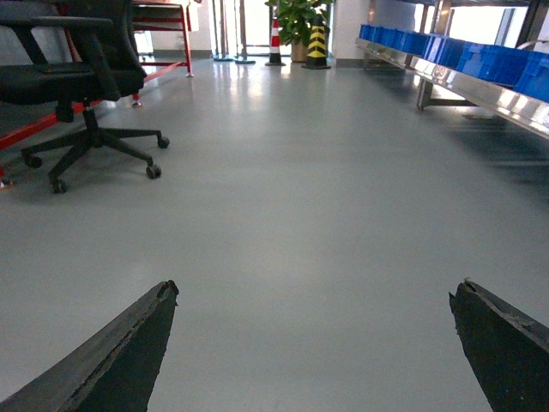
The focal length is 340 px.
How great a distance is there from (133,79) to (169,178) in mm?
431

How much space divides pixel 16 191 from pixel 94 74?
1.933ft

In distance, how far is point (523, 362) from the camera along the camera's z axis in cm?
7.2

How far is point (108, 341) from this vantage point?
0.247ft

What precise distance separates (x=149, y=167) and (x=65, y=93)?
409 millimetres

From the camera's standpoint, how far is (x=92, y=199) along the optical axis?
1358 millimetres

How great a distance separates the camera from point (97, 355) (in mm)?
71

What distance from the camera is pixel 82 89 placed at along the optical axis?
1266mm

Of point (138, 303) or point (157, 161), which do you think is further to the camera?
point (157, 161)

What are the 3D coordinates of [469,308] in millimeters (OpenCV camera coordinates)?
(49, 25, 89)

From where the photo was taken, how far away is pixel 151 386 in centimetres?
9.0

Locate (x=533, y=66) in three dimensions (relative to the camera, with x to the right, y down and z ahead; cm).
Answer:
(97.6, -56.8, 132.2)

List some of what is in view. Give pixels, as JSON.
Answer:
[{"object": "striped bollard", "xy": [317, 44]}, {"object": "potted plant", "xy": [296, 17]}]

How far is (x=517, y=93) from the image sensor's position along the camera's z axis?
1320mm

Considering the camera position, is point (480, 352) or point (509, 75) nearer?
point (480, 352)

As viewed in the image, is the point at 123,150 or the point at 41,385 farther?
the point at 123,150

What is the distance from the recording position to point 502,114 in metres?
1.40

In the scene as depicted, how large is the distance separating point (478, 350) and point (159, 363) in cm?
8.4
